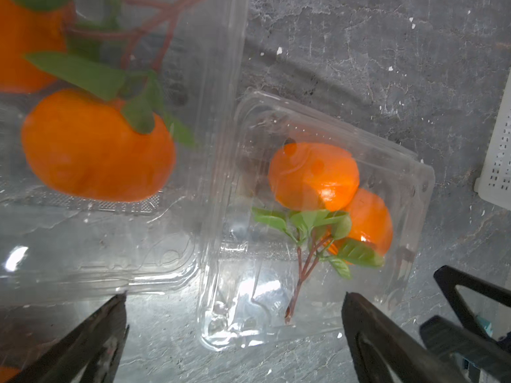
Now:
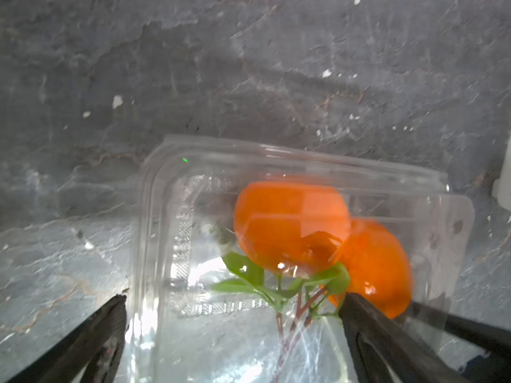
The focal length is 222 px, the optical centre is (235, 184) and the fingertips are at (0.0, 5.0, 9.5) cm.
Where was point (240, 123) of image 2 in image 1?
[339, 86]
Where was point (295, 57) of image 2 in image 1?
[376, 52]
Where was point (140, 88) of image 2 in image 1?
[293, 46]
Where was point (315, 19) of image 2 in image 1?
[390, 31]
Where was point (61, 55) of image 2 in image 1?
[259, 12]
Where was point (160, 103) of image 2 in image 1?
[301, 59]
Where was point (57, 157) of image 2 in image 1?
[240, 77]
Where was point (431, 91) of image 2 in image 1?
[445, 99]
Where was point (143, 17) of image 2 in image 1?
[304, 2]
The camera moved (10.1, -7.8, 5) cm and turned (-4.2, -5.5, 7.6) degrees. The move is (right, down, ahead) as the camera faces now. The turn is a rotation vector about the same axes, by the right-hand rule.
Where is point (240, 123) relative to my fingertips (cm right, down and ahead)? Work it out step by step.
In image 1: (339, 86)
Lens distortion: small
Without the rotation = (339, 86) rotated by (4.2, 5.5, -7.6) degrees = (354, 44)
Parallax in x = 354 − 240 = 114 px
Pixels from centre = 354 − 235 = 119 px
Depth = (focal length × move right − pixels from centre × move ahead) / parallax = (222 × 10.1 − 119 × 5) / 114 = (2242.2 − 595) / 114 = 1647.2 / 114 = 14.4 cm
Right of the camera ≈ 0.3 cm
Down from the camera ≈ -3.7 cm
Offset = (right, down, depth) − fingertips = (0.3, -3.7, 14.4) − (0.0, 5.0, 9.5) = (0.3, -8.7, 4.9) cm
If I closed now, would that point be between the fingertips? no
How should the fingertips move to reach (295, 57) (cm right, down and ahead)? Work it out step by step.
In image 1: (376, 52)
Lens distortion: small
Without the rotation = (376, 52) rotated by (4.2, 5.5, -7.6) degrees = (394, -3)
Parallax in x = 394 − 295 = 99 px
Pixels from centre = 394 − 235 = 159 px
Depth = (focal length × move right − pixels from centre × move ahead) / parallax = (222 × 10.1 − 159 × 5) / 99 = (2242.2 − 795) / 99 = 1447.2 / 99 = 14.6 cm
Right of the camera ≈ 3.9 cm
Down from the camera ≈ -7.9 cm
Offset = (right, down, depth) − fingertips = (3.9, -7.9, 14.6) − (0.0, 5.0, 9.5) = (3.9, -12.9, 5.1) cm
If I closed now, would that point be between the fingertips? no
